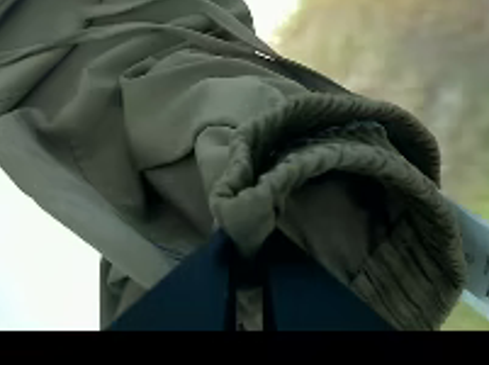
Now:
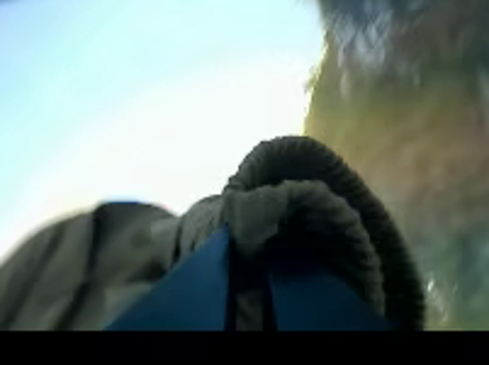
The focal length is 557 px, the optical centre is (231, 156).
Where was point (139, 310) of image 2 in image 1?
on the gripper
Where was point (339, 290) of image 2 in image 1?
on the gripper
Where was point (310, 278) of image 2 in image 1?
on the gripper
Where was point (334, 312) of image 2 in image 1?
on the gripper
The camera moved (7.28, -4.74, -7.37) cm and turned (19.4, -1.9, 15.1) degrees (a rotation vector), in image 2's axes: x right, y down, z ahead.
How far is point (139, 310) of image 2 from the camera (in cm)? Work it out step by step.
In image 1: it moves with the camera, so can't triangulate
Estimated depth ~ 10.9 cm
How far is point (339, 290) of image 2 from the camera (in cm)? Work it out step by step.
In image 1: it moves with the camera, so can't triangulate
Estimated depth ~ 12.0 cm
